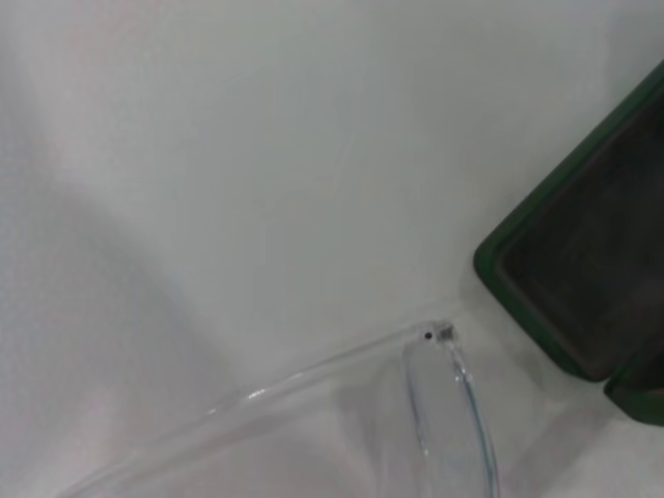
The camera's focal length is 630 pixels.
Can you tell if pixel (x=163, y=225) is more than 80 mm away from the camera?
Yes

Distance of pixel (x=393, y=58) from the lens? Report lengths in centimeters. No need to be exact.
23 cm

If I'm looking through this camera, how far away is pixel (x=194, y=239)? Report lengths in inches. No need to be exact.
8 in

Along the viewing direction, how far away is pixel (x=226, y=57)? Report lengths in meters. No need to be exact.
0.22 m

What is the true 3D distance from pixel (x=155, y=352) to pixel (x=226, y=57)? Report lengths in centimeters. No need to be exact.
10 cm

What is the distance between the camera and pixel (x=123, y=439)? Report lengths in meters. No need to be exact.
0.21 m

